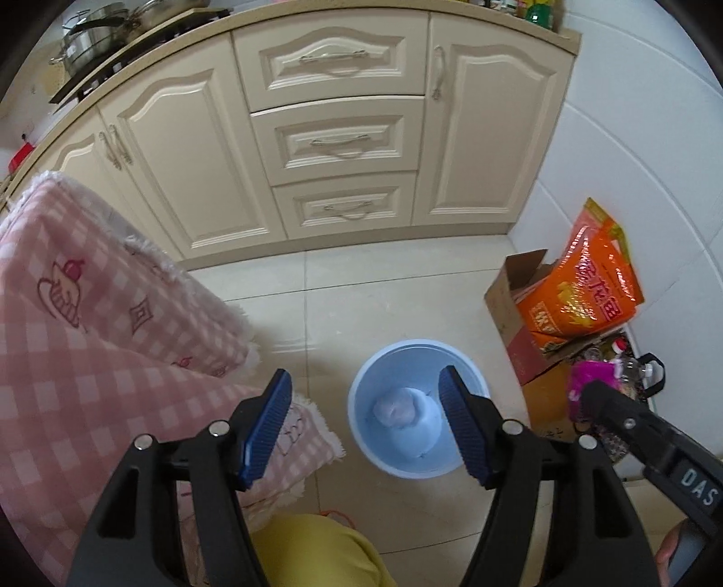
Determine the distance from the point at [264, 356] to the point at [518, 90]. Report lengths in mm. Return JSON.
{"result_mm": 1013}
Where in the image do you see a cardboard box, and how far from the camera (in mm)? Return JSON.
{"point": [523, 325], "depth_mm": 588}
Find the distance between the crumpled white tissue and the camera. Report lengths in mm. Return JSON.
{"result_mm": 646}
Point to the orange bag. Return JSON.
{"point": [582, 293]}
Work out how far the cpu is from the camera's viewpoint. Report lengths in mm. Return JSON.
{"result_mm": null}
